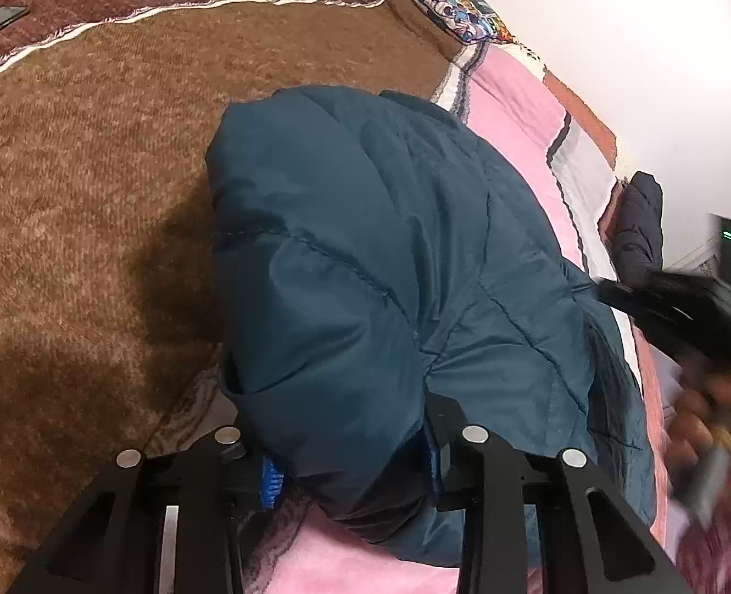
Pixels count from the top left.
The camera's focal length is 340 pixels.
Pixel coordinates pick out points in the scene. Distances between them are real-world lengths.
The straight-line distance between pixel (125, 43) and pixel (149, 548) is 0.266 m.
From where the picture was taken, pixel (132, 64) is about 0.133 m away.
From the look of it, pixel (196, 106) is 0.151 m from the camera.
Relative to the camera, pixel (190, 407) sits at a depth of 0.099 m.
The scene depth at pixel (125, 43) is 0.135 m.
The Euclidean distance from pixel (160, 302) to pixel (132, 64) measures 0.160 m.
The range from the camera to pixel (149, 548) is 0.044 m.
The distance from the camera to pixel (271, 314) comes out to 0.072 m.
